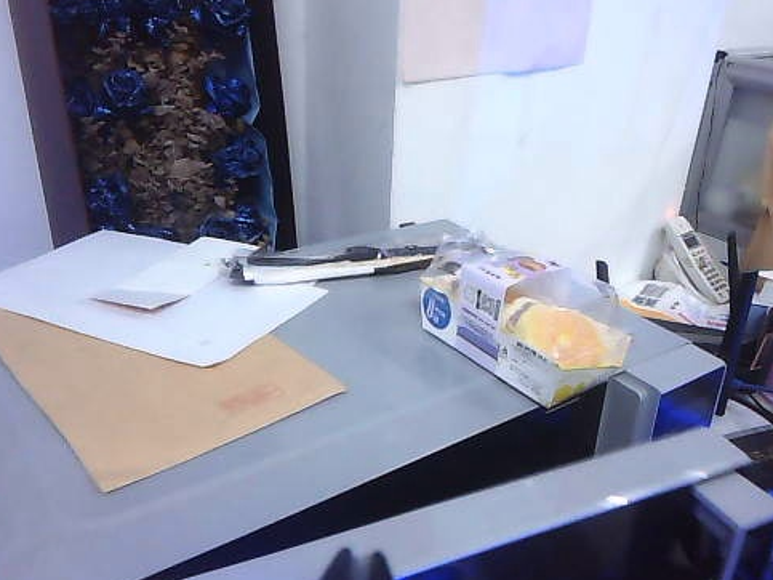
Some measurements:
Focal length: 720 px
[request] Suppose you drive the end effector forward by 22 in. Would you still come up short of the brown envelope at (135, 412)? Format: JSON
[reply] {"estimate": false}
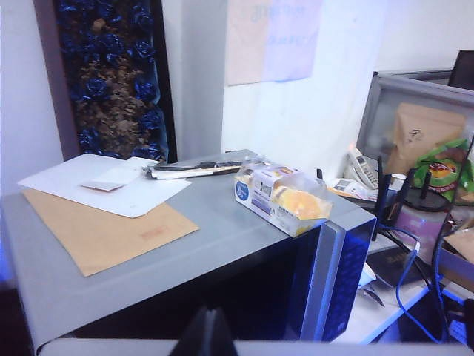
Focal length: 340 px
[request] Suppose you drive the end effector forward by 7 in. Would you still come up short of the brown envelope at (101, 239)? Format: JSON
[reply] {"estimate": true}
